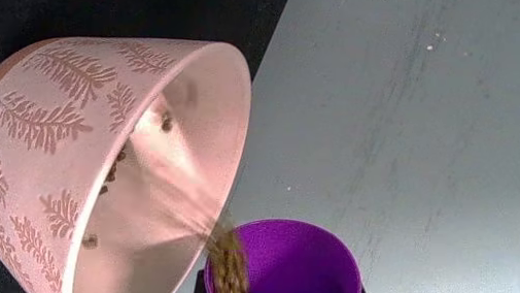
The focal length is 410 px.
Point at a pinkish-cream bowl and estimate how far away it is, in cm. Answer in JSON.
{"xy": [43, 144], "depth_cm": 12.8}
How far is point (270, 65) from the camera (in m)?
0.771
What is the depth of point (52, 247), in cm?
12.1
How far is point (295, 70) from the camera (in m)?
0.760
